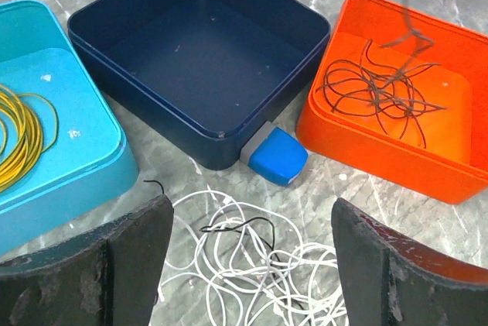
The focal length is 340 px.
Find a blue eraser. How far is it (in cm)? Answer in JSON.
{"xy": [273, 153], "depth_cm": 29.5}
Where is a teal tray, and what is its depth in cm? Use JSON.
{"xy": [4, 45], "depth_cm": 30.8}
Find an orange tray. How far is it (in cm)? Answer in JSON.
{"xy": [448, 169], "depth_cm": 28.1}
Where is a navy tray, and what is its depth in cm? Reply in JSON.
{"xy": [200, 46], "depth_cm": 36.9}
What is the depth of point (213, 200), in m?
0.289
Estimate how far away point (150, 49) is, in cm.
35.6
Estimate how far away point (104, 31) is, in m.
0.325
